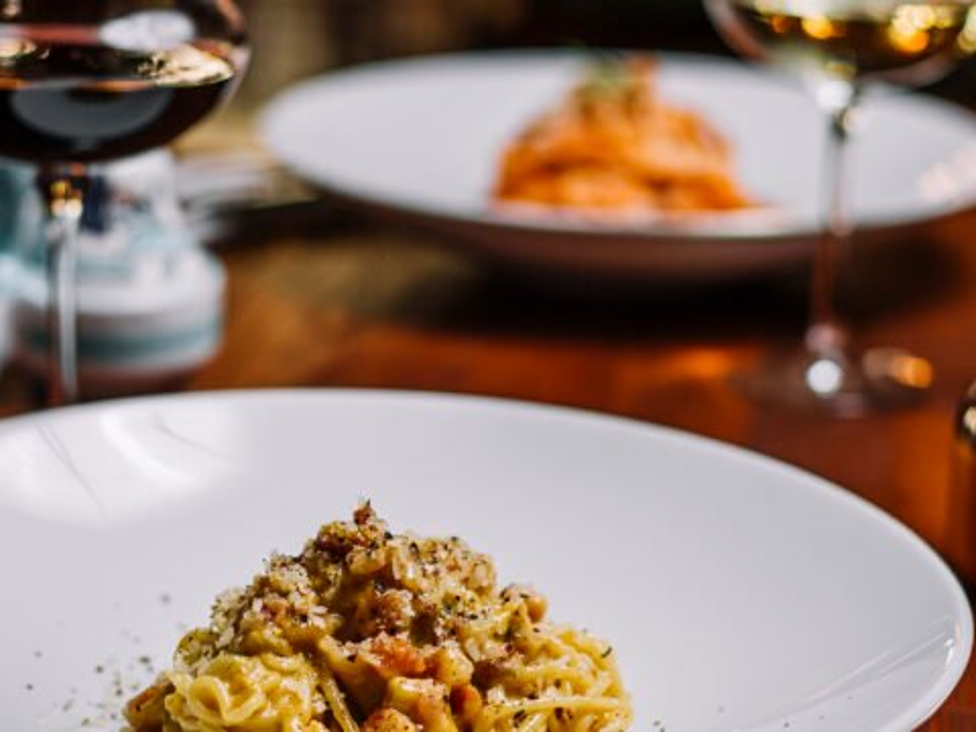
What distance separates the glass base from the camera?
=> approximately 95.9 cm
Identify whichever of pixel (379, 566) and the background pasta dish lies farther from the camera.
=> the background pasta dish
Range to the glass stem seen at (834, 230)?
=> approximately 97.8 cm
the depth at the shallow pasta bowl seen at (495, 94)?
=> approximately 122.4 cm
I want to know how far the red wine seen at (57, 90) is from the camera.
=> approximately 80.8 cm
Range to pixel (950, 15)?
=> approximately 94.8 cm
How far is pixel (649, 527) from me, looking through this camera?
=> approximately 76.3 cm
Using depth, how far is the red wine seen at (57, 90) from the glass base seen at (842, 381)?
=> approximately 29.2 cm
